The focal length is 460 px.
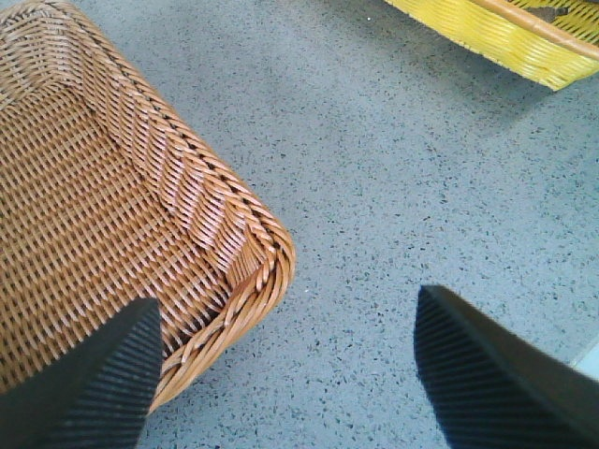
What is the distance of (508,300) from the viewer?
279 mm

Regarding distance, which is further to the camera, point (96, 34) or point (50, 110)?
point (50, 110)

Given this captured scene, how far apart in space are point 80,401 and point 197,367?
146 mm

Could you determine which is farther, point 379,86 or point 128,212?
point 379,86

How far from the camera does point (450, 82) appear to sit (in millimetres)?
380

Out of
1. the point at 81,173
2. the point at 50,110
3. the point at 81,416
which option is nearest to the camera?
the point at 81,416

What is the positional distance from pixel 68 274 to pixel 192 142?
0.396 ft

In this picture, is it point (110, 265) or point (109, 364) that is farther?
point (110, 265)

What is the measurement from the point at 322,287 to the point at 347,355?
45 mm

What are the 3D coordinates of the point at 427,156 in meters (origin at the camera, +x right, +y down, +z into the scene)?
(0.095, -0.035, 0.343)

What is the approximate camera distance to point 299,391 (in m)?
0.264

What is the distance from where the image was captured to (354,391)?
0.262 m

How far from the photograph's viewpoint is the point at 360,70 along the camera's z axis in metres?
0.402

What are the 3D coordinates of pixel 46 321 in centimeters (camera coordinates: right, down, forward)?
(-15.6, 7.2, 28.4)

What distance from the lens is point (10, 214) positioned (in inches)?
12.98

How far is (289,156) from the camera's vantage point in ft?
1.177

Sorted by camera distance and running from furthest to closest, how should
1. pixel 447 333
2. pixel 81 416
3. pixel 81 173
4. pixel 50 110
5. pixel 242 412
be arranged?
pixel 50 110, pixel 81 173, pixel 242 412, pixel 447 333, pixel 81 416

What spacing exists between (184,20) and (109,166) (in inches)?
7.53

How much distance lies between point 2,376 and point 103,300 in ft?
0.220

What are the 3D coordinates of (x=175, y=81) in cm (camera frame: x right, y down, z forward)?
(-11.2, -10.9, 41.3)

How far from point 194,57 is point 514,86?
28.0 cm

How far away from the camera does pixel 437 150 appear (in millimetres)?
345

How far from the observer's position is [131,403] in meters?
0.092
